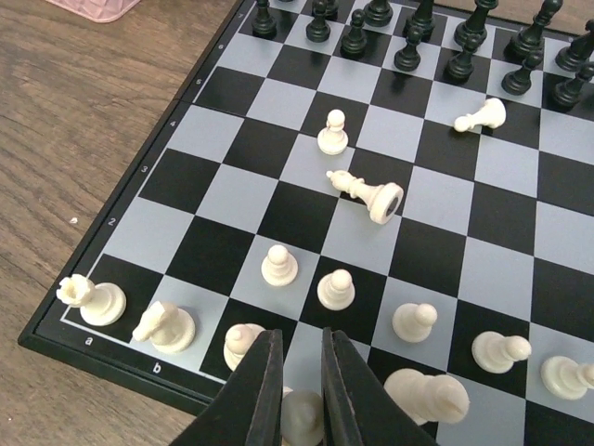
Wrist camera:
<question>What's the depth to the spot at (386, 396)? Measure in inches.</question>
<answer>Around 2.4 inches.</answer>
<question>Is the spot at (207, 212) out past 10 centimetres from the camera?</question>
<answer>yes</answer>
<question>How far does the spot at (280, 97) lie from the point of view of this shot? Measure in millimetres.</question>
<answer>Roughly 208 millimetres.</answer>
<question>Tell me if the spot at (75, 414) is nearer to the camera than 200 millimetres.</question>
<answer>yes</answer>
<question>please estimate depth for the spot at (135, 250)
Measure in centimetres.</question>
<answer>The spot at (135, 250) sits about 16.7 centimetres away.</answer>
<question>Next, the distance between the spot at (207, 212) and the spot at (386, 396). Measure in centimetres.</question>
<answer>Best guess: 13.2 centimetres.</answer>
